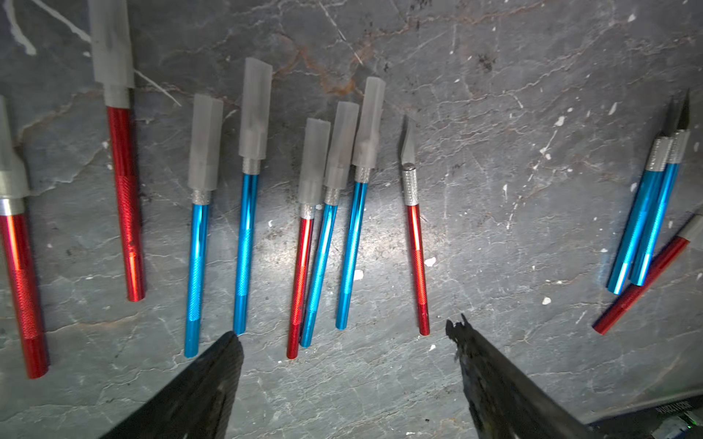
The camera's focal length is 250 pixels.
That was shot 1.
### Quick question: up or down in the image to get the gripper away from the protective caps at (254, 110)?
down

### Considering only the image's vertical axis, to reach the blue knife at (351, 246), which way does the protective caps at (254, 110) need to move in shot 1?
down

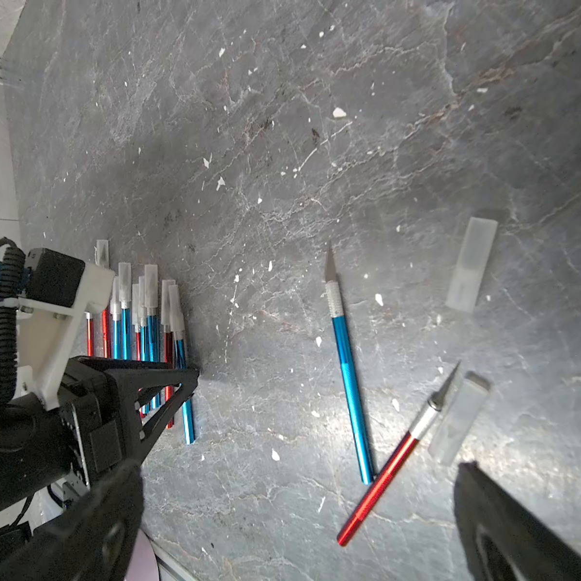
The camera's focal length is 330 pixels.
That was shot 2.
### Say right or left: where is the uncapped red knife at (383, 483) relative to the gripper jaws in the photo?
right

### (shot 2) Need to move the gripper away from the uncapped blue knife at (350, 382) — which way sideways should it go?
left

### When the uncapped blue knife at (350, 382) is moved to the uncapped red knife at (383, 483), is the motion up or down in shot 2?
down

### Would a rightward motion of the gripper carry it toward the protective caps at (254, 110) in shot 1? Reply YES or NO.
NO

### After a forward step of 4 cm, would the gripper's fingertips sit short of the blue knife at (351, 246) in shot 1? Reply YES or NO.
YES

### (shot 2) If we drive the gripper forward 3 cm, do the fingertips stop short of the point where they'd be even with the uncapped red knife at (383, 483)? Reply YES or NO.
YES

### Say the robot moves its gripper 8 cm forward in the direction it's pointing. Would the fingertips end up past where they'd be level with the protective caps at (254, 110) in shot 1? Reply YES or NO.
YES

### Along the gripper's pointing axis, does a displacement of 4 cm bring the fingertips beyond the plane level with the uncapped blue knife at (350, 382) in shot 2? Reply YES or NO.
NO

